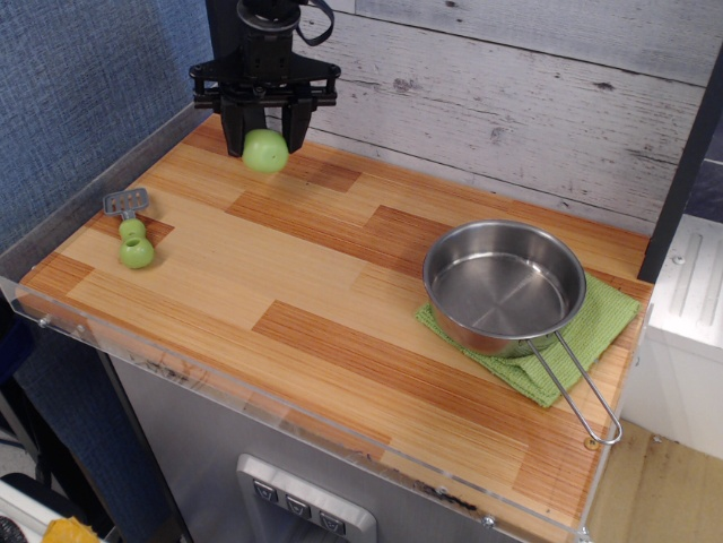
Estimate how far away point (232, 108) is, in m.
0.473
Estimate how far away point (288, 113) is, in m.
0.512
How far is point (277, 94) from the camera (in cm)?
48.6
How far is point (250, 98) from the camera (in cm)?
48.3
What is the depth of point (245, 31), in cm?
45.2
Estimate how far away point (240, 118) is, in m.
0.482
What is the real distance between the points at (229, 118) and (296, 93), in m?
0.051
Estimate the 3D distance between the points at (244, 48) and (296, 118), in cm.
6.0
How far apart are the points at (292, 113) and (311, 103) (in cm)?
2.0
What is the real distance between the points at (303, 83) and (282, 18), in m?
0.066
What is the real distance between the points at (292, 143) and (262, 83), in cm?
6.1
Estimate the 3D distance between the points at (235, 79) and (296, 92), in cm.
4.8
